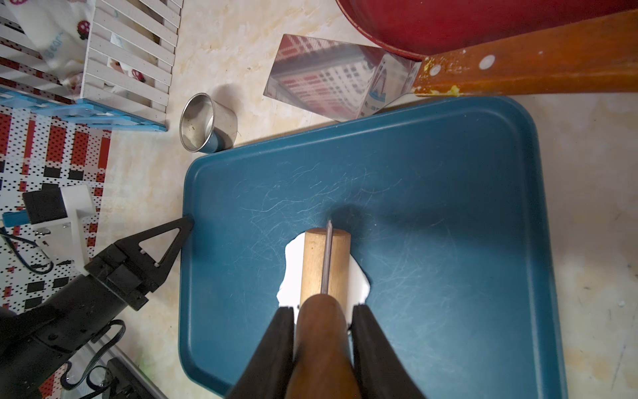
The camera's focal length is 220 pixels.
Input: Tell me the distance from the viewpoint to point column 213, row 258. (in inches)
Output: 11
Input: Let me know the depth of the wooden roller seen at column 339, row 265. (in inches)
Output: 6
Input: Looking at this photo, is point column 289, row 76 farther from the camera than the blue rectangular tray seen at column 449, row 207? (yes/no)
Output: Yes.
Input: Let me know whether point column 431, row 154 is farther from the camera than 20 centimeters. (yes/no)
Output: No.
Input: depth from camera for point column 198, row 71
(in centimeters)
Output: 31
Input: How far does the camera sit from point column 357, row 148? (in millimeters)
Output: 193
